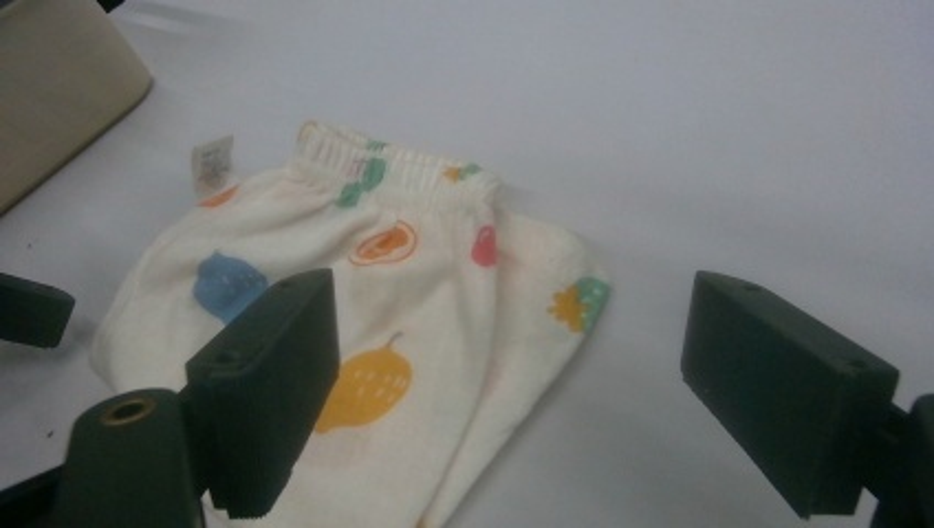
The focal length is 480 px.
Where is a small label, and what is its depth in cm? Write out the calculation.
Location: (212, 163)
Opposite edges: (212, 141), (212, 194)
Size in pixels = 194 − 141 = 53 px
True size ≈ 2.2 cm
Depth = focal length × true size ÷ size in pixels = 480 × 2.2 ÷ 53 = 19.9 cm
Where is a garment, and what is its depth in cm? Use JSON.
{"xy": [468, 313], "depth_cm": 15.7}
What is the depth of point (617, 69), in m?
0.23
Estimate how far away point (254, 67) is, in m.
0.30
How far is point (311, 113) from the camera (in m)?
0.26
